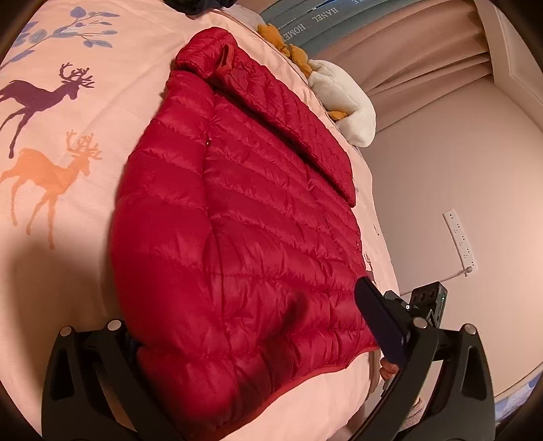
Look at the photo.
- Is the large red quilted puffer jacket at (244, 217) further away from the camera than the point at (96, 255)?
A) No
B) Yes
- B
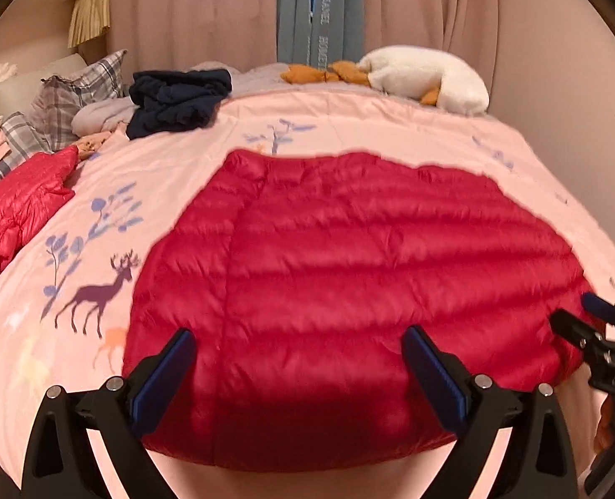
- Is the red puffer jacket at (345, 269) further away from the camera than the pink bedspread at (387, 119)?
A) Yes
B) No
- B
